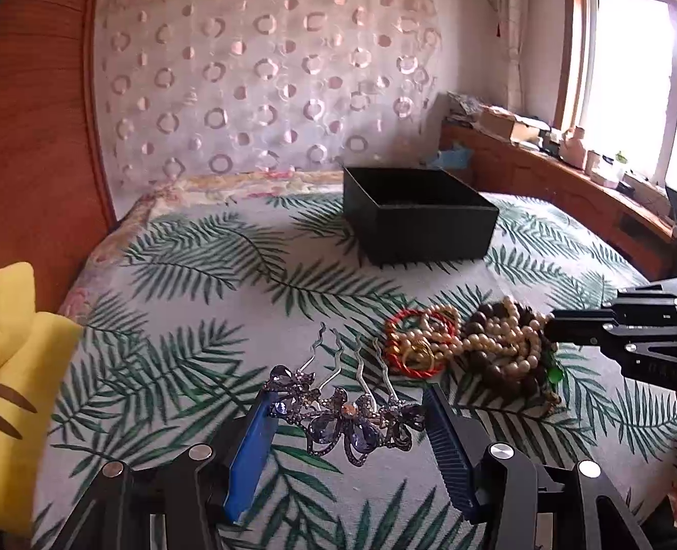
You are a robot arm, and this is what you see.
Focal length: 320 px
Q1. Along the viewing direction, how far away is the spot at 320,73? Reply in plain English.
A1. It's 175.6 cm away.

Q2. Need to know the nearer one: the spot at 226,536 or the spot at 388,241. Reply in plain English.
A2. It's the spot at 226,536.

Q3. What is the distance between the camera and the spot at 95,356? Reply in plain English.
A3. About 18.2 cm from the camera.

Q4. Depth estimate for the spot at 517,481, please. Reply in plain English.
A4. Roughly 5.4 cm.

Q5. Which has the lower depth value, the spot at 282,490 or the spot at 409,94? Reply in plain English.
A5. Looks like the spot at 282,490.

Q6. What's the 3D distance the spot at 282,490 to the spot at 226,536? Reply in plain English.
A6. I get 3.8 cm.

